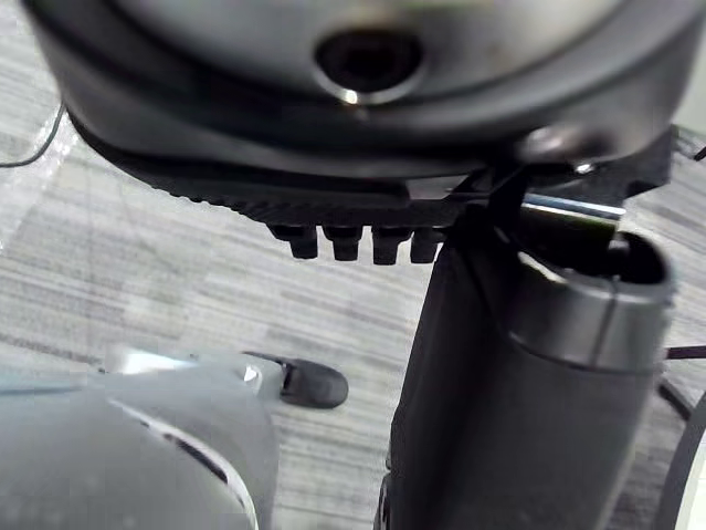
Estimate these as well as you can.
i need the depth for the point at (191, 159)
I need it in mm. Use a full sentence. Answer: The picture puts the point at (191, 159) at a depth of 58 mm.
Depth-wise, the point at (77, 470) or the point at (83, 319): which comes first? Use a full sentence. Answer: Depth-wise, of the point at (77, 470) and the point at (83, 319), the nearer is the point at (77, 470).
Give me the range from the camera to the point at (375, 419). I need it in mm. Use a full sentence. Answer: The camera depth at the point at (375, 419) is 558 mm.
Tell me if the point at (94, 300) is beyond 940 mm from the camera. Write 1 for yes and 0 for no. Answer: 0
